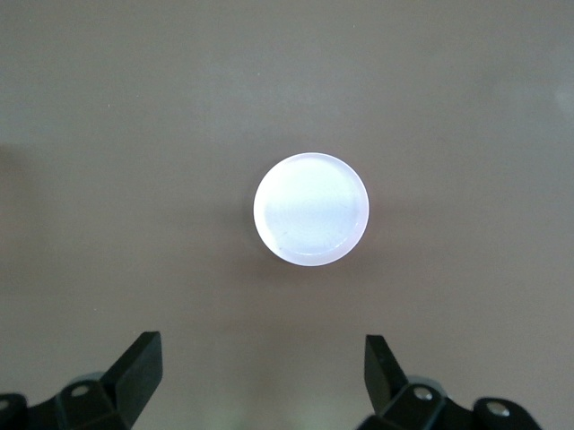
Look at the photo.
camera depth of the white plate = 56.8 cm
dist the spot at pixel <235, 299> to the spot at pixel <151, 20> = 46.6 cm
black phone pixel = Not in this picture
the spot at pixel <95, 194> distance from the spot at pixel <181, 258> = 17.6 cm
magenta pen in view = No
